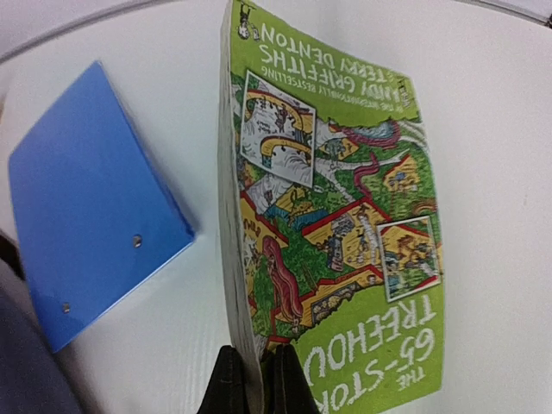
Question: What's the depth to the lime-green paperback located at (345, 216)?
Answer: It's about 16.3 cm away.

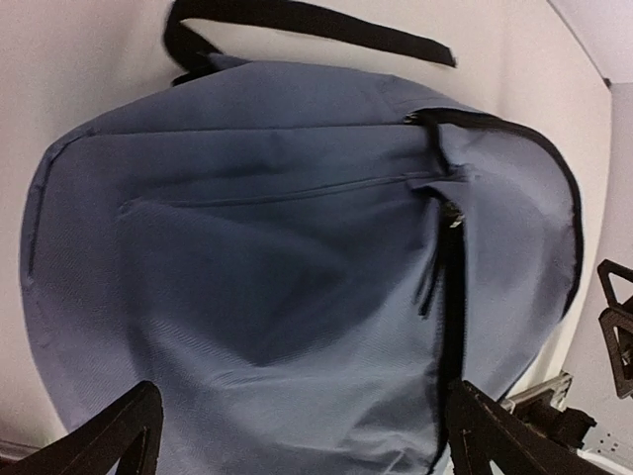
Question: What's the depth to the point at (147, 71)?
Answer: It's about 19.7 cm away.

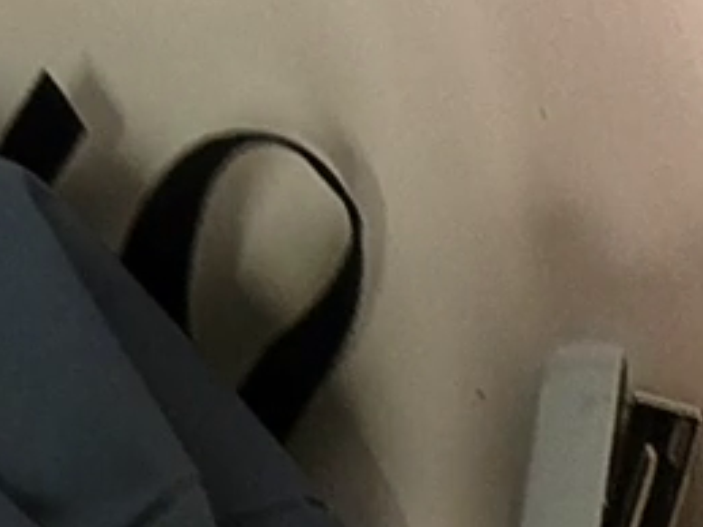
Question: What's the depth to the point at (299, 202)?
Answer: It's about 22.9 cm away.

